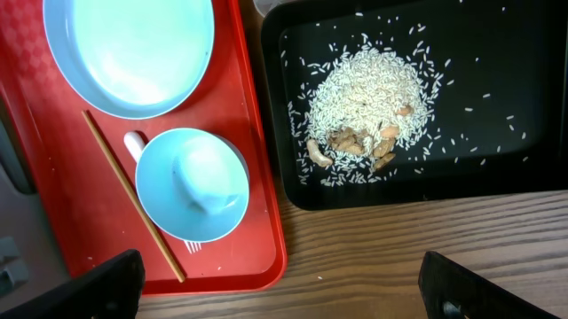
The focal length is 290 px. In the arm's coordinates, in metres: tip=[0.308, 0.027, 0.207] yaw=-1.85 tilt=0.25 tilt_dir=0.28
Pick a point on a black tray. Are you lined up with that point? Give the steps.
Black tray: pixel (516, 36)
Where the gripper would land: (309, 149)
Error right in the image ≈ 0.177 m
Error up in the image ≈ 0.106 m
Image right, in the arm's axes = (cos(yaw), sin(yaw)) = (cos(-1.85), sin(-1.85)) = (-0.276, -0.961)
Image up, in the arm's axes = (-sin(yaw), cos(yaw)) = (0.961, -0.276)
Move = error right · image right + error up · image up = 0.177 · (-0.276, -0.961) + 0.106 · (0.961, -0.276) = (0.053, -0.199) m
Goal = tip + move = (0.308, 0.027) + (0.053, -0.199) = (0.361, -0.172) m
Length of the move = √(0.053² + (-0.199)²) = 0.206 m
Lined up (within 0.02 m)? 0.206 ≥ 0.02, so no
